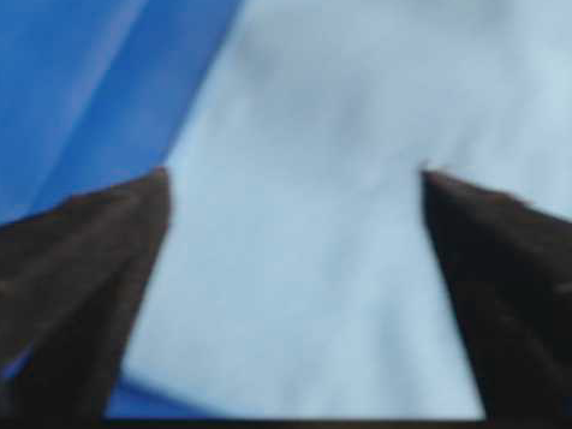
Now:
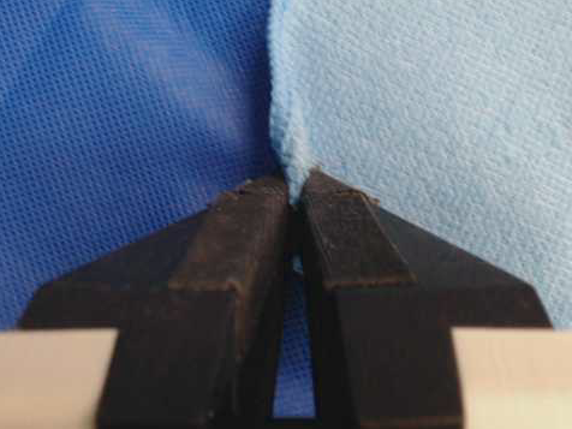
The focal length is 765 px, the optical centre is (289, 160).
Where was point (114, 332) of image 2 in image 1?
moved
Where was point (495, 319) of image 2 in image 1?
on the gripper
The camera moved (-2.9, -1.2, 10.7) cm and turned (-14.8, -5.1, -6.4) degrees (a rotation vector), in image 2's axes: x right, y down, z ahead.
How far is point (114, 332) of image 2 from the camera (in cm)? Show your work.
Match in image 1: it moved, so can't triangulate
Estimated depth ≈ 7.1 cm
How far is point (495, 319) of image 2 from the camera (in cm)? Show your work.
Match in image 1: it moves with the camera, so can't triangulate
Estimated depth ≈ 7.1 cm
